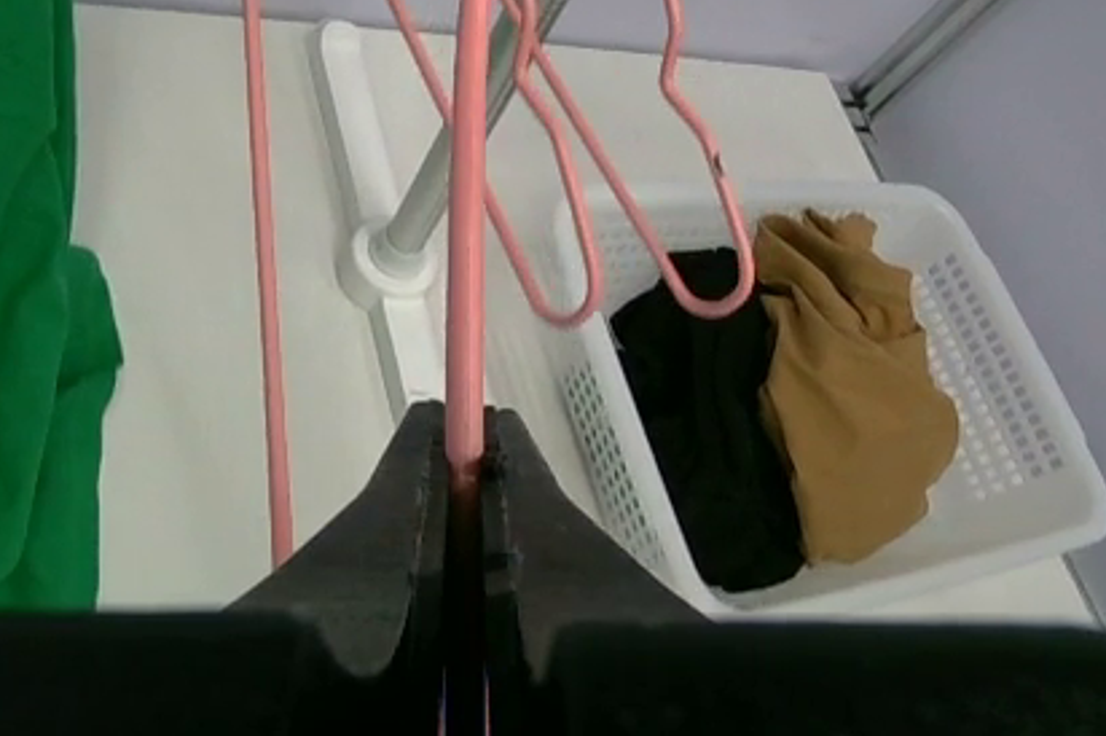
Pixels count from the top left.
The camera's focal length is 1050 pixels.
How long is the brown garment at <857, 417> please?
The real-world length of the brown garment at <857, 417> comes to approximately 0.204 m.
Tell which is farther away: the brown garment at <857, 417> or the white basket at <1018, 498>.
In terms of distance to the camera, between the brown garment at <857, 417> and the white basket at <1018, 498> the larger belongs to the white basket.
